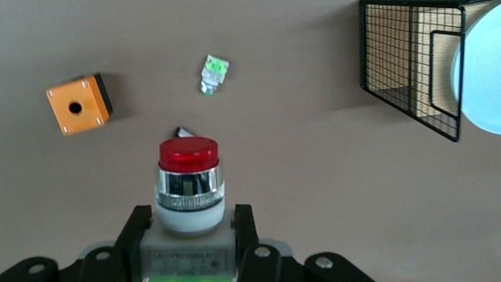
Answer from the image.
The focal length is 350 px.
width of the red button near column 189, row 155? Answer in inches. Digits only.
0.9
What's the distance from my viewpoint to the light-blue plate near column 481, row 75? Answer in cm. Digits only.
45.7
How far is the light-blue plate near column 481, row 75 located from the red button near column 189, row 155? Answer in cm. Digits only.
48.8
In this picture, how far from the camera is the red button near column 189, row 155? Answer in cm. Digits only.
13.2
